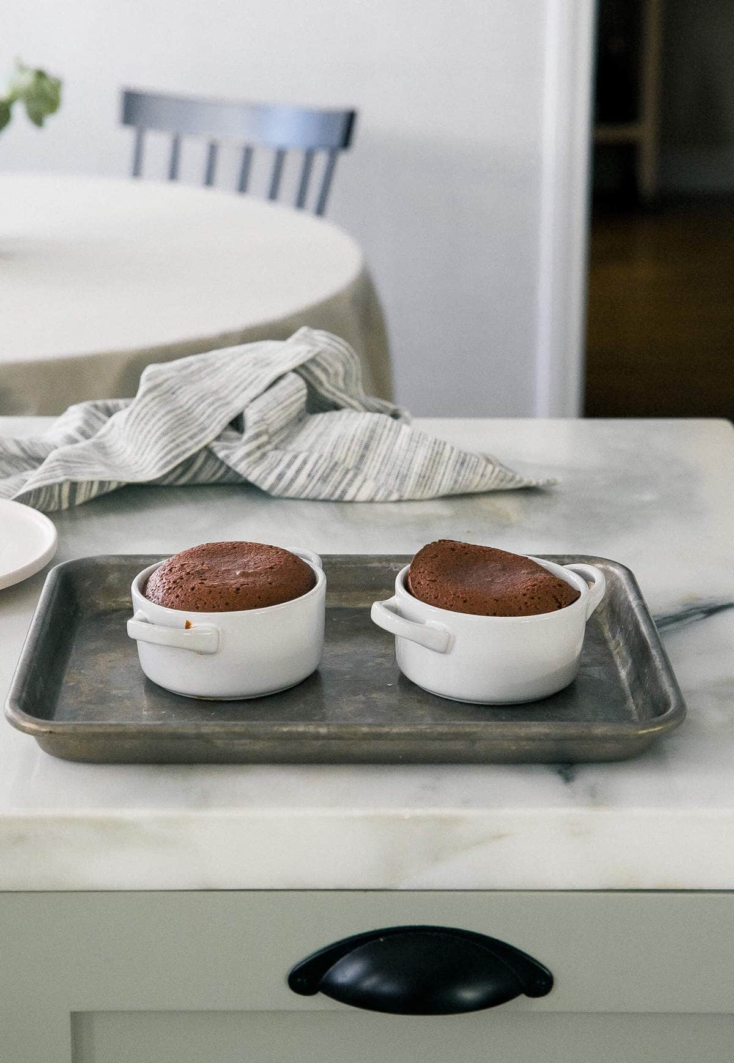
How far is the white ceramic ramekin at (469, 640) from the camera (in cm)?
119.1
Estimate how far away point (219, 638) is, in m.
1.198
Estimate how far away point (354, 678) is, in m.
1.203
